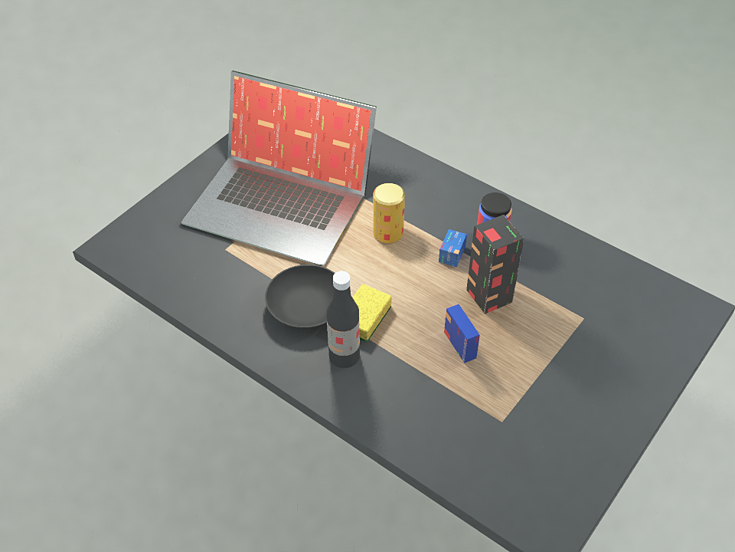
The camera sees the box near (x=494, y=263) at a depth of 5.7 feet.
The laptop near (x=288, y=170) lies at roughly 6.9 feet from the camera.
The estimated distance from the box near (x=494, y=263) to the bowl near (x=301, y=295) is 1.3 feet.
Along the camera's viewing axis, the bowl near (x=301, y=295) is 6.2 feet out.
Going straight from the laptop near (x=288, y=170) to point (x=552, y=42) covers 6.4 feet.
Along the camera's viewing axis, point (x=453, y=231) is 6.4 feet out.
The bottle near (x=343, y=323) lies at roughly 5.4 feet from the camera.
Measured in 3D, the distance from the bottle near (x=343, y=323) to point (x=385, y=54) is 7.2 feet.
